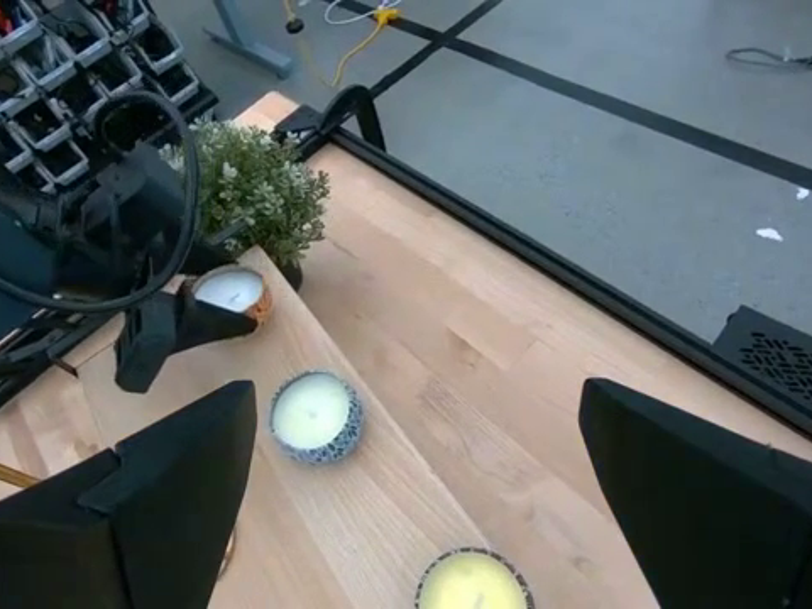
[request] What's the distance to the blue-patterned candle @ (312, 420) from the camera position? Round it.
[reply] 36 cm.
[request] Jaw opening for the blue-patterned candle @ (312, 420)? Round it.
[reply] 6 cm.
